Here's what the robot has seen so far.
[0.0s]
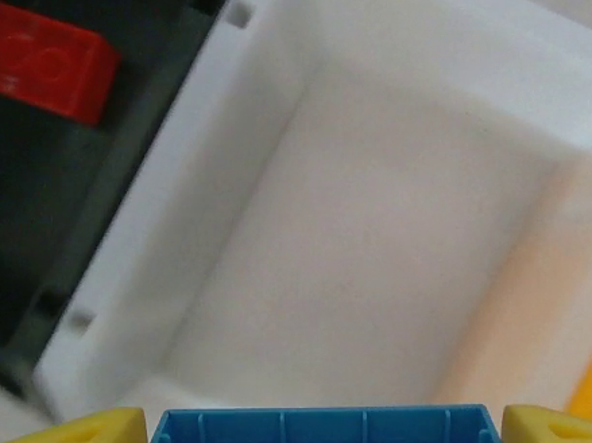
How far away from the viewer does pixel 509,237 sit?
198 mm.

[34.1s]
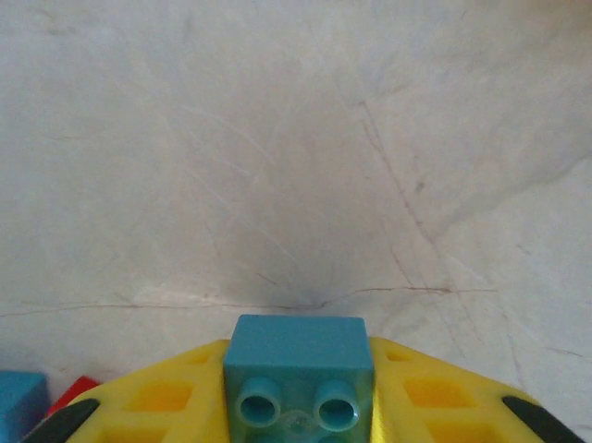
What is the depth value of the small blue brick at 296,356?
80 mm.

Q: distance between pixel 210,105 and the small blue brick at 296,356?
66 mm.

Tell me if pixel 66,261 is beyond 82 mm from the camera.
Yes.

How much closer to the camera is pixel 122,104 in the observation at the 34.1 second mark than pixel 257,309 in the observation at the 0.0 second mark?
112 mm.

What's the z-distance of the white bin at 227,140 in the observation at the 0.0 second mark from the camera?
156 mm.

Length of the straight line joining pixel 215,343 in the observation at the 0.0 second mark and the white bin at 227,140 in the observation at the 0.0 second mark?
91 mm.

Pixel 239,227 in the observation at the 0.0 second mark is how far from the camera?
212 mm.

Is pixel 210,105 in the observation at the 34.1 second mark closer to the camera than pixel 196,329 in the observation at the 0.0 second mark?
Yes.

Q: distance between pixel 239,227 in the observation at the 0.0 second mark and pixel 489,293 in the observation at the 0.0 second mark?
100 mm.

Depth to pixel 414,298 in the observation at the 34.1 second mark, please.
106 mm.

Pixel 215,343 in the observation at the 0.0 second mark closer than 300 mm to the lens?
Yes.

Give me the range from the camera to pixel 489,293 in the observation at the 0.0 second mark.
197 mm.

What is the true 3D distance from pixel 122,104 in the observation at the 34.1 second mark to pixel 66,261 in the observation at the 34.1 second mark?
53 mm.

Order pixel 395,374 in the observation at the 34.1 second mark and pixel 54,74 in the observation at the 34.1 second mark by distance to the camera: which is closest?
Pixel 395,374 in the observation at the 34.1 second mark.

